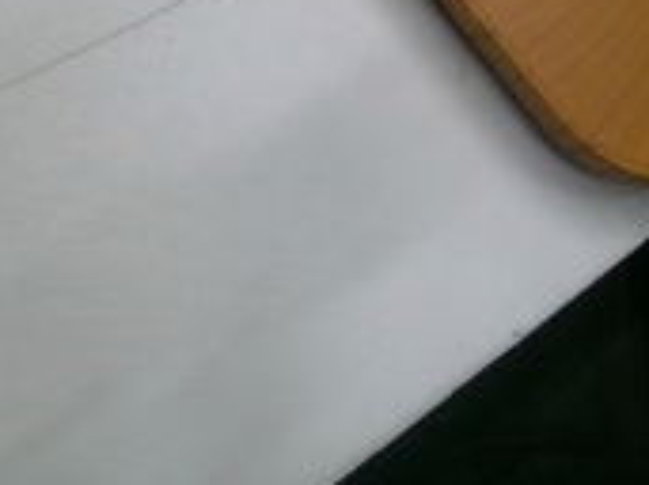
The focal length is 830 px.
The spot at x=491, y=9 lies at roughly 0.203 m from the camera.
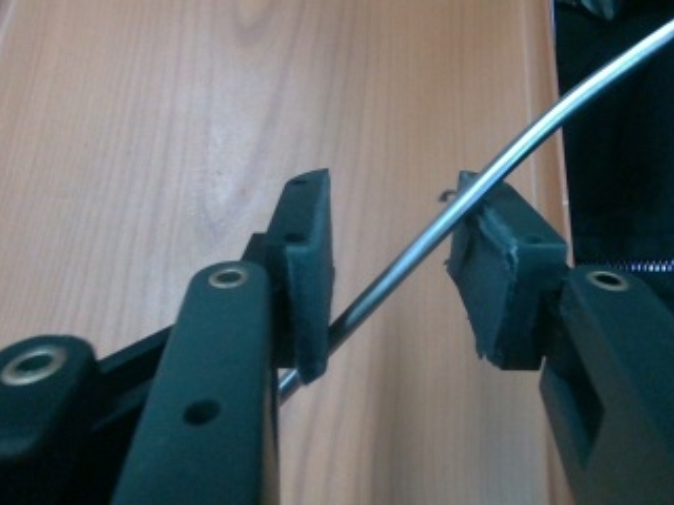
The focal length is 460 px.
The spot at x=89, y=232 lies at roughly 0.189 m from the camera.
